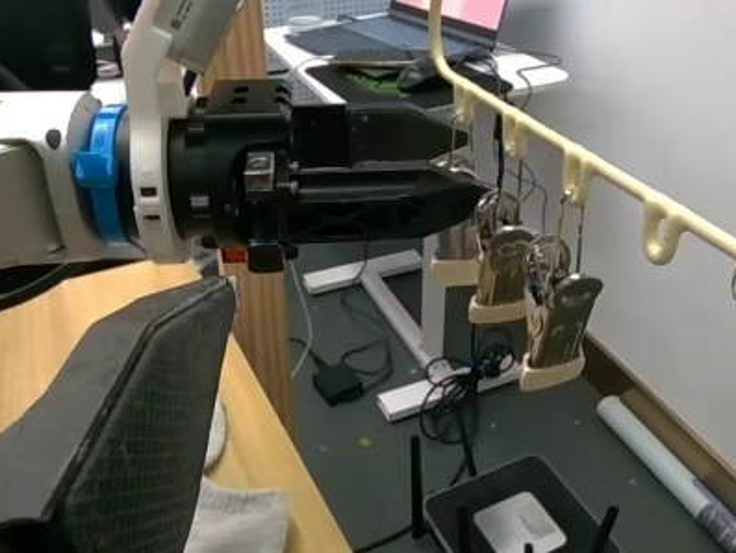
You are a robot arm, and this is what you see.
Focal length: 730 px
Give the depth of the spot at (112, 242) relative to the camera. 26.2 cm.
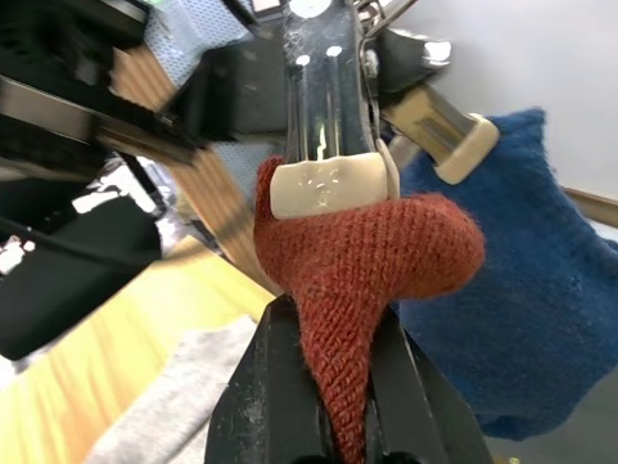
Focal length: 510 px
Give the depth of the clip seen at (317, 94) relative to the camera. 9.7 cm.
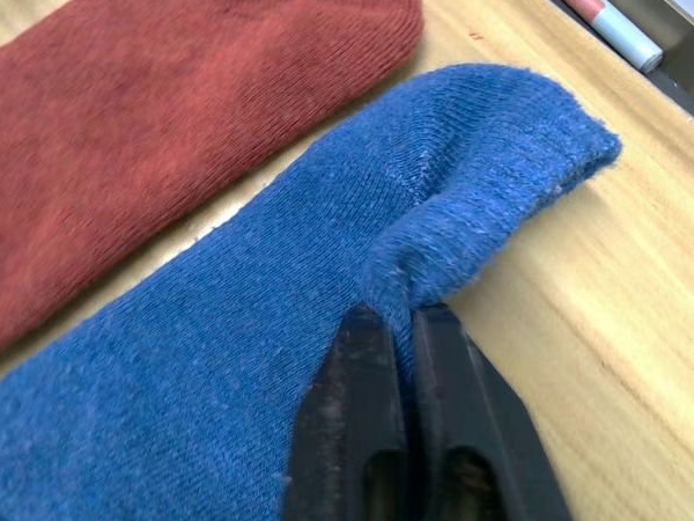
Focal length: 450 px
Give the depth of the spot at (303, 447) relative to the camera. 6.2 cm.
